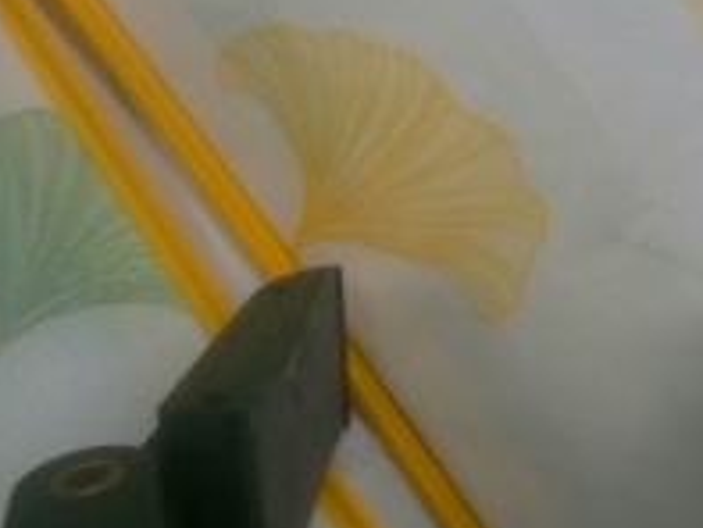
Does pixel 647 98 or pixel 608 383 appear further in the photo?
pixel 647 98

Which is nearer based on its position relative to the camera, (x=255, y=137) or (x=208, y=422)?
(x=208, y=422)

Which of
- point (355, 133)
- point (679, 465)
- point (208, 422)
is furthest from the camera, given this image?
point (355, 133)

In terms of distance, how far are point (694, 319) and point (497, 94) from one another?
2.13 inches

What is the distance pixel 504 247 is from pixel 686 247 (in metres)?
0.034

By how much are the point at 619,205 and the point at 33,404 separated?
0.089 metres

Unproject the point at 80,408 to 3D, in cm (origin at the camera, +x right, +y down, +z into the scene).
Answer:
(-3.0, 1.7, 9.6)

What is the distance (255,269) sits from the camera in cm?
10.6

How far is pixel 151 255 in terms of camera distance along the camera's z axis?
0.102 metres

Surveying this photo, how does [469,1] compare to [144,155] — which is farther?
[469,1]

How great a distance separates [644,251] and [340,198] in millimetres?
46

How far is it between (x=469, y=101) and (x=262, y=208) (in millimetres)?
39

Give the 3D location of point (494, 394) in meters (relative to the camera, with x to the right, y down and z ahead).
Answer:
(0.019, 0.017, 0.099)

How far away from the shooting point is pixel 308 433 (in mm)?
84

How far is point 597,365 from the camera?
100 millimetres

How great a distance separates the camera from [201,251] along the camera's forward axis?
0.343ft

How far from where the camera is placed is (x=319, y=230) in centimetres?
11.2

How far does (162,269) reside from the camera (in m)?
0.102

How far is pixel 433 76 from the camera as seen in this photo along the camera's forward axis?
129mm

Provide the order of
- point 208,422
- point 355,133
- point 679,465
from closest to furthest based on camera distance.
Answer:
point 208,422
point 679,465
point 355,133

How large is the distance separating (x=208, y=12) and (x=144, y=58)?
0.013m

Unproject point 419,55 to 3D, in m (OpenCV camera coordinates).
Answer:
(0.012, -0.036, 0.134)

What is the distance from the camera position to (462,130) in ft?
0.402
